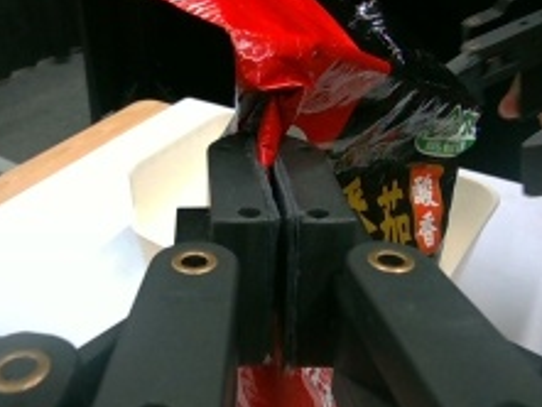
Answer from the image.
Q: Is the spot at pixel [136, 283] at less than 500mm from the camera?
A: Yes
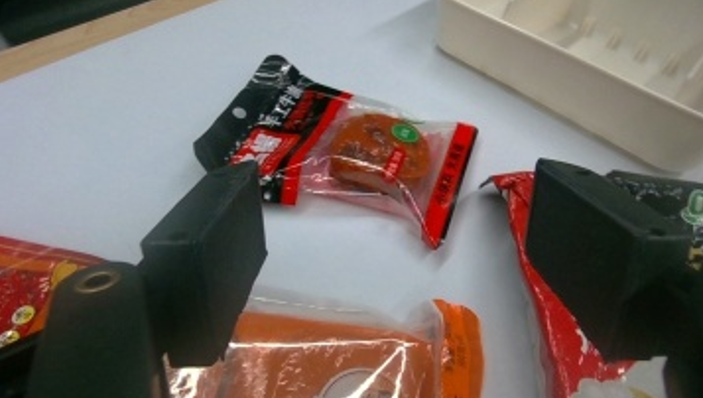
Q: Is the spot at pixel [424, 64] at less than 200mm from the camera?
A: No
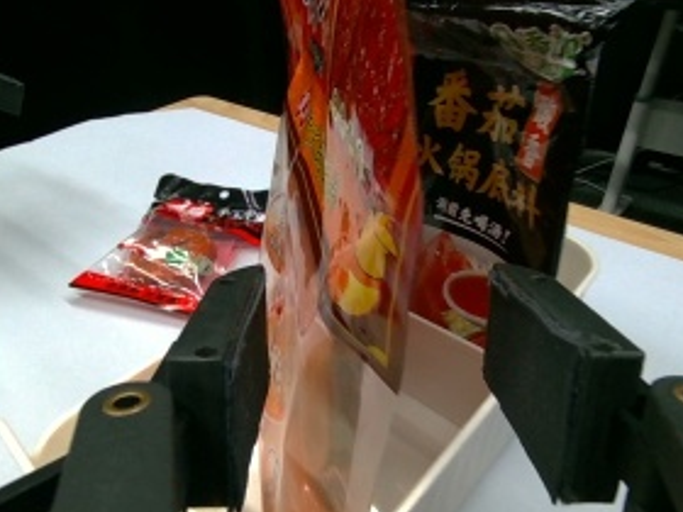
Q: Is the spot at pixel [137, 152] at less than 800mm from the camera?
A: Yes
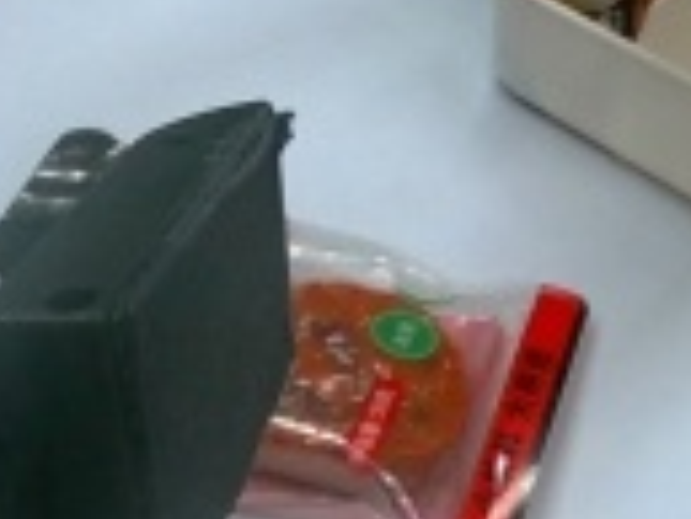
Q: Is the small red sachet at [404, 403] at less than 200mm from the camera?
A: No
